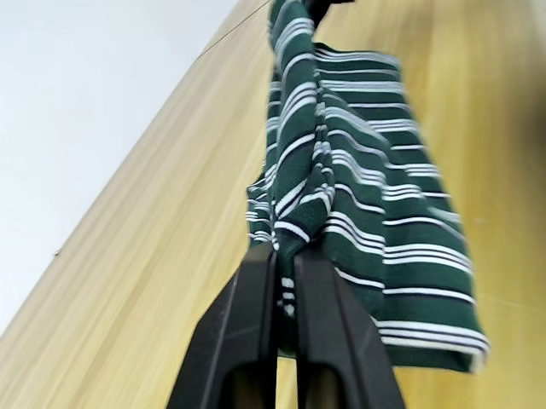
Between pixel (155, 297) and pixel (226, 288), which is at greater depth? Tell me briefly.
Checking pixel (155, 297) against pixel (226, 288), the farther from the camera turns out to be pixel (155, 297).
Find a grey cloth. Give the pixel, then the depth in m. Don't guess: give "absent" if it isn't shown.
absent
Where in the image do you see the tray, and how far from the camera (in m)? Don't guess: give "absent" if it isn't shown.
absent
